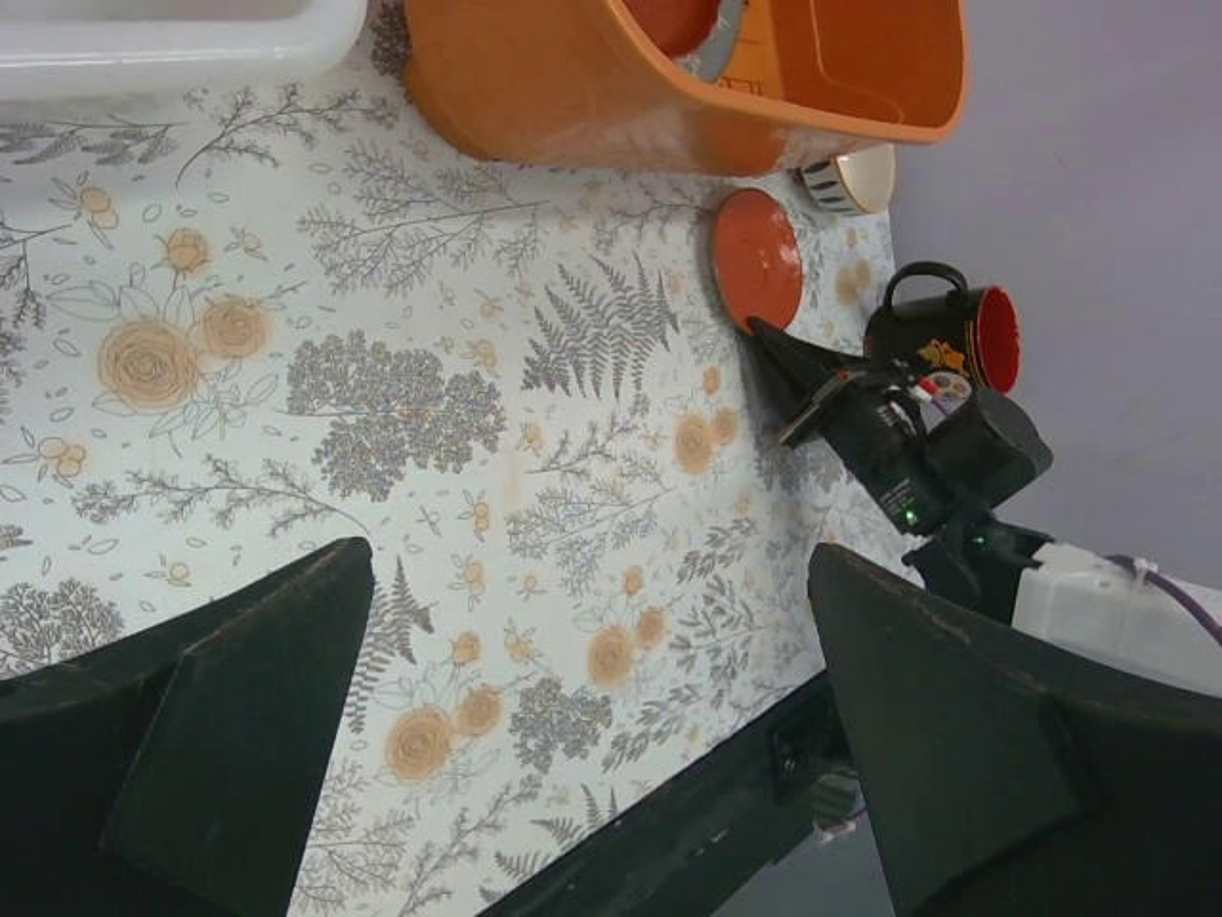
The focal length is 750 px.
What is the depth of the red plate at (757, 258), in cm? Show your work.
True size ≈ 10.4 cm
Edges: (751, 189), (763, 318)
Apparent size = √((763 - 751)² + (318 - 189)²) = 130 px
Depth = focal length × true size / apparent size = 750 × 10.4 / 130 = 60.0 cm
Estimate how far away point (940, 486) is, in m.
0.549
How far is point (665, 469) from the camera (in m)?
0.551
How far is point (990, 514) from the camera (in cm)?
54.8
